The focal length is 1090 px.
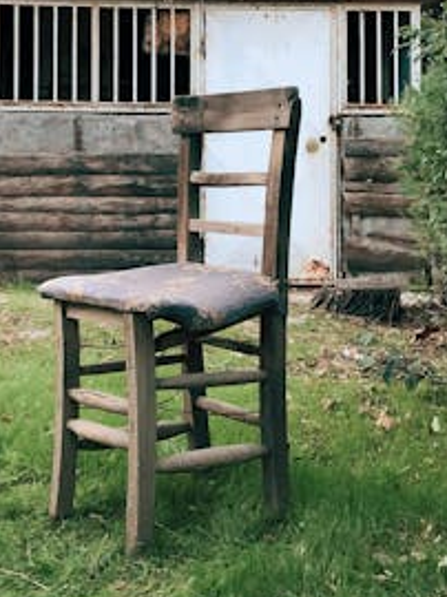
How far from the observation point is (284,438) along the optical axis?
3.83 m

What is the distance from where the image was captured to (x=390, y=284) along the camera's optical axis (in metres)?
9.56

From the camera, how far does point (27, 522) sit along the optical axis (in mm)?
3837

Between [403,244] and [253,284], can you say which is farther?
[403,244]

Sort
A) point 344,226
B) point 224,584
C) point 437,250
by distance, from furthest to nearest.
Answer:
point 344,226, point 437,250, point 224,584

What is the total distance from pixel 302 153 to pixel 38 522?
8103 mm

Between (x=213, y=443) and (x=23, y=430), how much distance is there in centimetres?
81

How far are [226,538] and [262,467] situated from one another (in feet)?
1.13

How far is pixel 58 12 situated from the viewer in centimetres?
1091

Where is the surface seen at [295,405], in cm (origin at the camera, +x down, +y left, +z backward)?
(51, -34, -543)

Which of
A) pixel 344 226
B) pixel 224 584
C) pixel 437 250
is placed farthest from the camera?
pixel 344 226

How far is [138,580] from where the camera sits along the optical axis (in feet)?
11.3

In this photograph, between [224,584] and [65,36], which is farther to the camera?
[65,36]

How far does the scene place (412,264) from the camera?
9.75 metres

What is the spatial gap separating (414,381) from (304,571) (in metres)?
2.84

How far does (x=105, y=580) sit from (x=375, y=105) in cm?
887

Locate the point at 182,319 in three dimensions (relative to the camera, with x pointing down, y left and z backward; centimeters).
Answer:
(6, 13, -335)

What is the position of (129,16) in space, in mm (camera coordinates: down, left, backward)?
(-2985, 992, -11268)

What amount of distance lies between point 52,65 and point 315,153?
9.49ft

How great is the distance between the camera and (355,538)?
3.65m

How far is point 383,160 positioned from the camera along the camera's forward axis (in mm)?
10062

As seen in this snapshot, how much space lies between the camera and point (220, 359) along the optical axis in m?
6.79
